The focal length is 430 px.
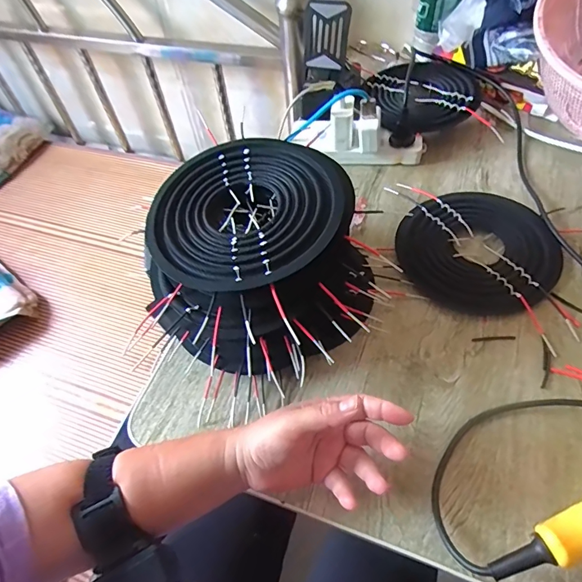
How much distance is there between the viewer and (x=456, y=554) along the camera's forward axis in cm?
34.2

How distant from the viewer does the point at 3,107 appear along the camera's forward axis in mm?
1185

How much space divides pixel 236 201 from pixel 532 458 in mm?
360

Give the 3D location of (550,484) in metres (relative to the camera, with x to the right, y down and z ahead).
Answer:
(0.226, 0.169, 0.371)

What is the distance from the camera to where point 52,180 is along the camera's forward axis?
1136 mm

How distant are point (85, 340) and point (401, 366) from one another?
2.259 ft

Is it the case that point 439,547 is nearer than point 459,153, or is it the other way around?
point 439,547

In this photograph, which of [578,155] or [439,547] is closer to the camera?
[439,547]

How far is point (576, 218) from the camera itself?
1.747ft

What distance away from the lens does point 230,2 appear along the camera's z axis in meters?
0.853

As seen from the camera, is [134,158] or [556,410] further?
[134,158]

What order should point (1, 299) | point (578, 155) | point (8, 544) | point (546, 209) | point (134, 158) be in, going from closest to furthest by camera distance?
point (8, 544), point (546, 209), point (578, 155), point (1, 299), point (134, 158)

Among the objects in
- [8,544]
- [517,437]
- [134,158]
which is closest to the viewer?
[8,544]

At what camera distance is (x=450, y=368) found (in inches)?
17.30

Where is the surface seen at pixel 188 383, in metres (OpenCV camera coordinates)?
(-0.109, 0.098, 0.452)

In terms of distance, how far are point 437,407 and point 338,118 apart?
1.270ft

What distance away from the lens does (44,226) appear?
1.079m

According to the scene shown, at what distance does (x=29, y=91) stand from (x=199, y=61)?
2.510 ft

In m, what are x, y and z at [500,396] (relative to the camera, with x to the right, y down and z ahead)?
(0.205, 0.103, 0.418)

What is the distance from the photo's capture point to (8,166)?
1.153 m

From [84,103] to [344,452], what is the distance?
1.240m

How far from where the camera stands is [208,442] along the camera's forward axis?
341 mm

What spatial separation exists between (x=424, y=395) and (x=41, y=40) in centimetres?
110.1
